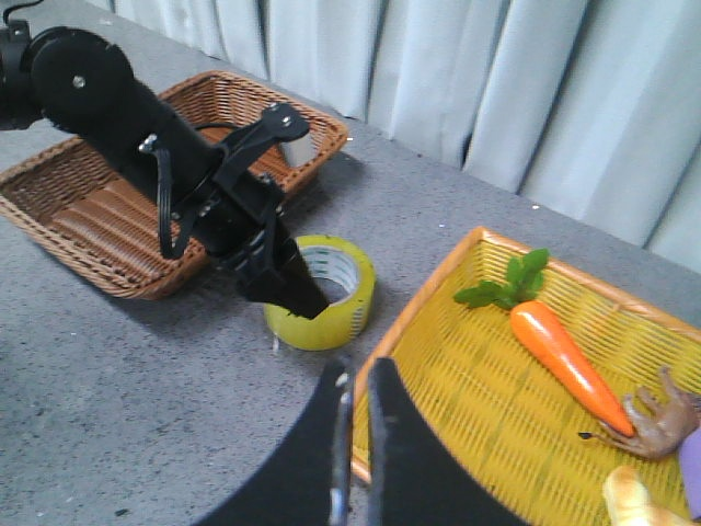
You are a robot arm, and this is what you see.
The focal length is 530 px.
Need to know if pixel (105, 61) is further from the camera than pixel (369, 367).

yes

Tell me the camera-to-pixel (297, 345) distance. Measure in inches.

roughly 20.1 inches

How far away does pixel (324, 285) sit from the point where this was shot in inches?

roughly 22.5 inches

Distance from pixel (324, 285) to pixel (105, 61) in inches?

roughly 12.8 inches

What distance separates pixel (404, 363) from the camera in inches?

roughly 18.3 inches

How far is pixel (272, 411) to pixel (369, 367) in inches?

roughly 15.4 inches

